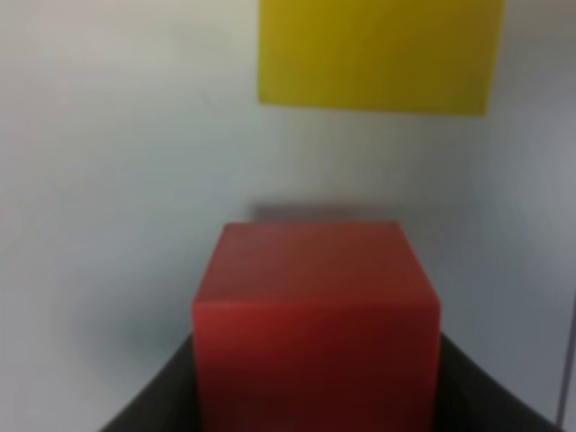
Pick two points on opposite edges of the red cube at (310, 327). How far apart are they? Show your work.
Actual size: about 4.3 cm
Edges: (193, 327), (438, 327)
Apparent size = 438 - 193 = 245 px
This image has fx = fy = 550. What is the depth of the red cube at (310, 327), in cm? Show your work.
Depth = focal length * actual size / apparent size = 550 * 4.3 / 245 = 9.7 cm
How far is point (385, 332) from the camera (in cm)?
9.7
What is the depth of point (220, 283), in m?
0.103
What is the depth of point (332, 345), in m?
0.098
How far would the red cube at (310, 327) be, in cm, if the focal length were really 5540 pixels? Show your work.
Depth = focal length * actual size / apparent size = 5540 * 4.3 / 245 = 97.2 cm
